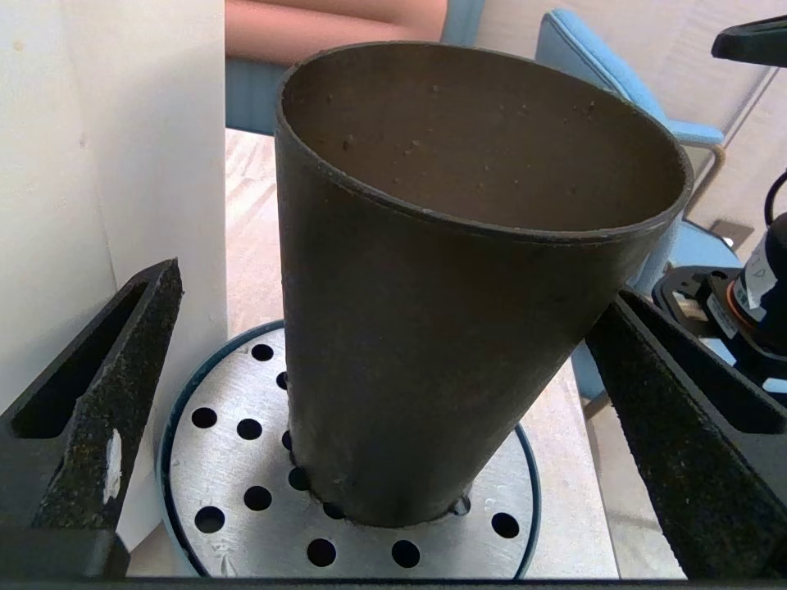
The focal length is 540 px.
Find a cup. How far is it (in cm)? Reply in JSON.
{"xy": [443, 329], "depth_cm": 9.0}
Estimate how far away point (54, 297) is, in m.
0.103
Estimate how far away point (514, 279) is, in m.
0.080
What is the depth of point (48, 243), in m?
0.096
